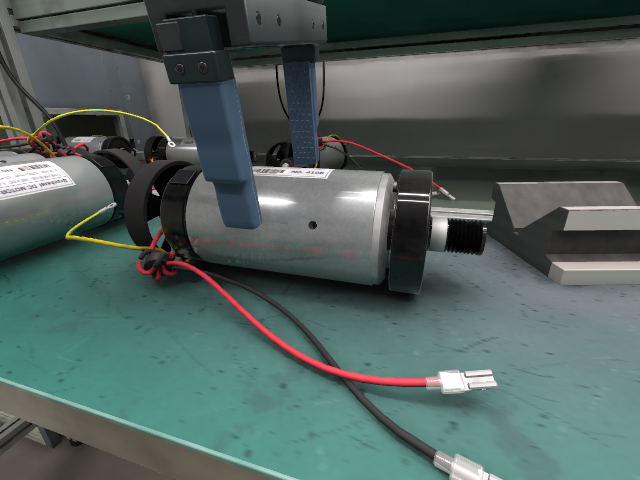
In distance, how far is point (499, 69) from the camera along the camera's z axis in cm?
77.7

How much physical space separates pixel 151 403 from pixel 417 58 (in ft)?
3.112

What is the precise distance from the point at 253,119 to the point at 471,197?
794 mm

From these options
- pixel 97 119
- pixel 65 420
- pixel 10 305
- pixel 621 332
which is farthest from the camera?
pixel 97 119

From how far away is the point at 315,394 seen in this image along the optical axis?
133 millimetres

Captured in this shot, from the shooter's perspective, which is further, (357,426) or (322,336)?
(322,336)

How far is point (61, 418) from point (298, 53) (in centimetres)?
25.0

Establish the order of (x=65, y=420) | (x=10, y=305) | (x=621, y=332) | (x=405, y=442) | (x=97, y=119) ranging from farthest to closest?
(x=97, y=119) → (x=10, y=305) → (x=621, y=332) → (x=65, y=420) → (x=405, y=442)

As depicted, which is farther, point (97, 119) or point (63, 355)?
point (97, 119)

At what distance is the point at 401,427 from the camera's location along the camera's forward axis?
0.118 m

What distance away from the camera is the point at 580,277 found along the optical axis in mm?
213

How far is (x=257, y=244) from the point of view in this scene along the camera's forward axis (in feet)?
0.652

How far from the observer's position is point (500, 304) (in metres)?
0.195

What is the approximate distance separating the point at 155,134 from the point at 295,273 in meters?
1.198

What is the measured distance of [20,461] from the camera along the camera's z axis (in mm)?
869

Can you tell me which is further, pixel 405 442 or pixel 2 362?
pixel 2 362

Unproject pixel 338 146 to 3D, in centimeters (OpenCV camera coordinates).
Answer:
(3.7, -18.8, 61.4)

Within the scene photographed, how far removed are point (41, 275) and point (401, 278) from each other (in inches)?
10.86

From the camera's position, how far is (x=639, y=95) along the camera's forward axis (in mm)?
716

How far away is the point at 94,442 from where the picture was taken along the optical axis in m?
0.139

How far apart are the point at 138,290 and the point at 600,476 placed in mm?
255

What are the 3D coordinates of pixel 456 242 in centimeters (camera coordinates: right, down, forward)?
(8.4, 0.2, 18.8)

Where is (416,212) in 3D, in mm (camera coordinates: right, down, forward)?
(53, -15, 166)
